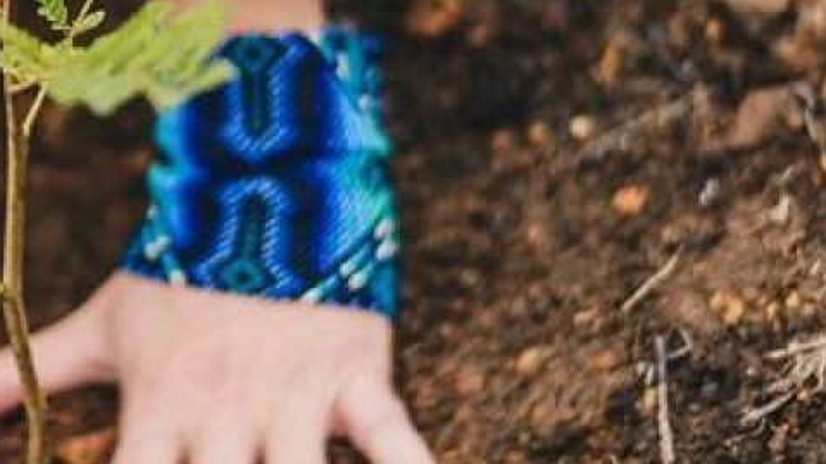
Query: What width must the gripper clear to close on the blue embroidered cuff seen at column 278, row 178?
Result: 6.9 centimeters
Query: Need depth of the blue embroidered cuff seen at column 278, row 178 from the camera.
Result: 90.9 centimeters
